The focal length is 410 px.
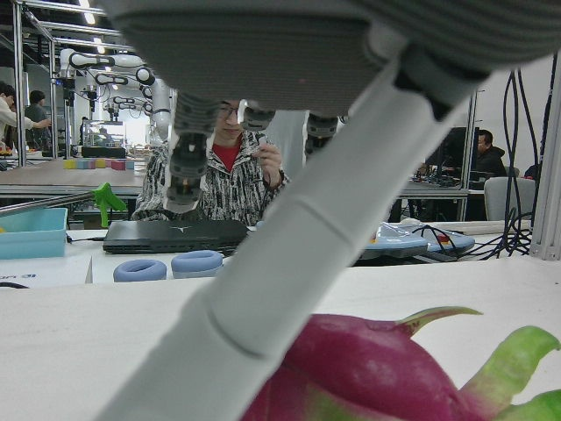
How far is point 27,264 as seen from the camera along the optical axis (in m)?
0.639

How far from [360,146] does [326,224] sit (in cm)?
1.4

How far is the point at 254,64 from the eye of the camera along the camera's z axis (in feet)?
0.277

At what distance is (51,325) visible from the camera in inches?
15.44

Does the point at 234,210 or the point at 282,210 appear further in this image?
the point at 234,210

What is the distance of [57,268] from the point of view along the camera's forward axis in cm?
62.5

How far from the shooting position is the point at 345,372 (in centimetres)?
15.3

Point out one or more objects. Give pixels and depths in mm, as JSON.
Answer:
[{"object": "fruit", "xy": [368, 368], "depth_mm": 154}]

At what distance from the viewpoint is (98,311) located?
42.6 centimetres

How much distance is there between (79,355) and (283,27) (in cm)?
35.5

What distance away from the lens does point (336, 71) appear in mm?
86

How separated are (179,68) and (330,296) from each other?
446 mm

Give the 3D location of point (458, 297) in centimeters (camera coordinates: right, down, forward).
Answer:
(22.3, 11.3, 51.3)

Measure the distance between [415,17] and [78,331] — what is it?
1.356ft

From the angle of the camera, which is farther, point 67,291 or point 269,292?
point 67,291

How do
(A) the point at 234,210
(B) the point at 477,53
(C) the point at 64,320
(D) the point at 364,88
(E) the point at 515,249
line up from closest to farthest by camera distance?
(B) the point at 477,53 → (D) the point at 364,88 → (C) the point at 64,320 → (E) the point at 515,249 → (A) the point at 234,210

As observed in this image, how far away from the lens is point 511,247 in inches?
32.75

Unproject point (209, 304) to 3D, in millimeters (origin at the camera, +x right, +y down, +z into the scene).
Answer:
(-12, 15, 65)
